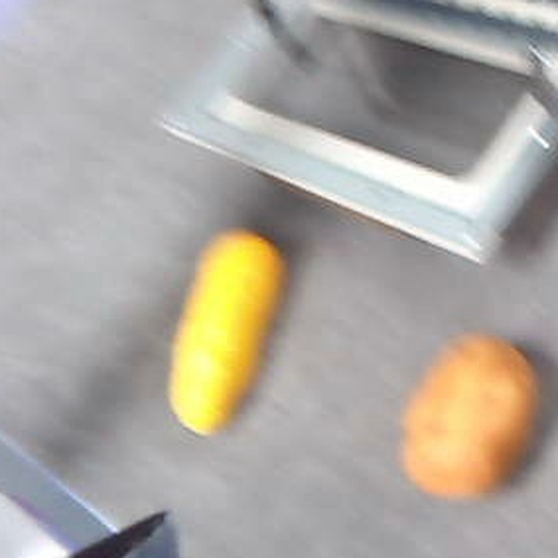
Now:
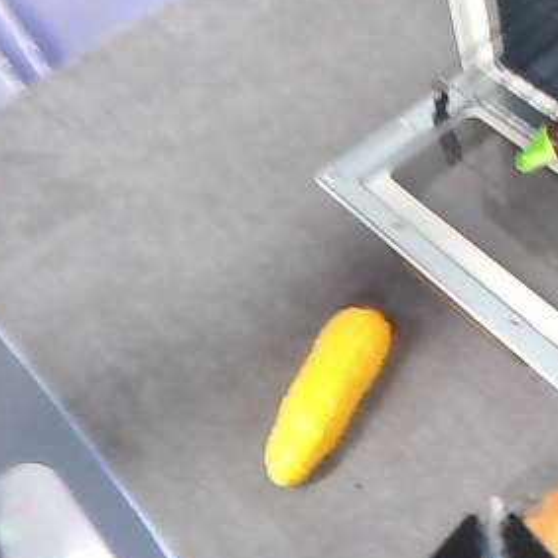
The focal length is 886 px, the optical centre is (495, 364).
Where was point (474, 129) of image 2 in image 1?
[324, 30]
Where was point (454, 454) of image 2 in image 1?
[366, 348]
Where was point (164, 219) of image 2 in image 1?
[50, 223]
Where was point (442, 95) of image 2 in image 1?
[268, 3]
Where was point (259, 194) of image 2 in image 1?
[131, 168]
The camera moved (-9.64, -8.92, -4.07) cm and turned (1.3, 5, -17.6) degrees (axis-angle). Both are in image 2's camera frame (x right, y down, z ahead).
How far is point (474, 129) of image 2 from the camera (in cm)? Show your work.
Match in image 1: (324, 30)
Lens distortion: small
With the camera's turn undone = (324, 30) rotated by (-1.3, -5, 17.6) degrees = (353, 0)
Parallax in y = 0 - 129 = -129 px
Pixels from centre = 0 - 364 = -364 px
Depth = (focal length * move down - pixels from centre * move ahead) / parallax = (886 * (-8.92) - (-364) * (-4.07)) / (-129) = (-7903.12 - 1481.48) / (-129) = -9384.6 / (-129) = 72.7 cm
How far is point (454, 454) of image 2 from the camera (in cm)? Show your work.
Match in image 1: (366, 348)
Lens distortion: small
With the camera's turn undone = (366, 348) rotated by (-1.3, -5, 17.6) degrees = (295, 317)
Parallax in x = 295 - 454 = -159 px
Pixels from centre = 295 - 495 = -200 px
Depth = (focal length * move right - pixels from centre * move ahead) / parallax = (886 * (-9.64) - (-200) * (-4.07)) / (-159) = (-8541.04 - 814) / (-159) = -9355.04 / (-159) = 58.8 cm
